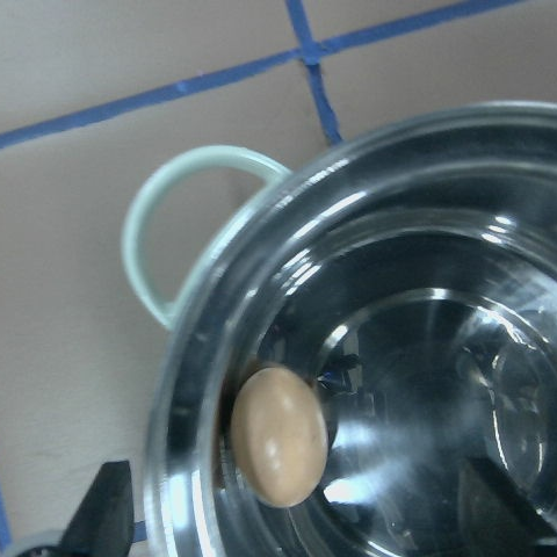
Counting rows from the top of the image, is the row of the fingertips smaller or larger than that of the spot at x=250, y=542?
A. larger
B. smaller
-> B. smaller
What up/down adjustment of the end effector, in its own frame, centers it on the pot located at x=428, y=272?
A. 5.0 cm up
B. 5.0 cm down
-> A. 5.0 cm up
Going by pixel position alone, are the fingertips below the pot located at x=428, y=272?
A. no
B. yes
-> B. yes
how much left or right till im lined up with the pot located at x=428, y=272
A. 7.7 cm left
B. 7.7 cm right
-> B. 7.7 cm right
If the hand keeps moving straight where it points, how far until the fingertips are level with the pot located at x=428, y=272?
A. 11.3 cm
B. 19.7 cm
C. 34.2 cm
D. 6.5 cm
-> A. 11.3 cm
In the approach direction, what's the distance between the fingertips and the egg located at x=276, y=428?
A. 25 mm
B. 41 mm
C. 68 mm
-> C. 68 mm
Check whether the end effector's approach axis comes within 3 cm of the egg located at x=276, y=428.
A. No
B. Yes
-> B. Yes
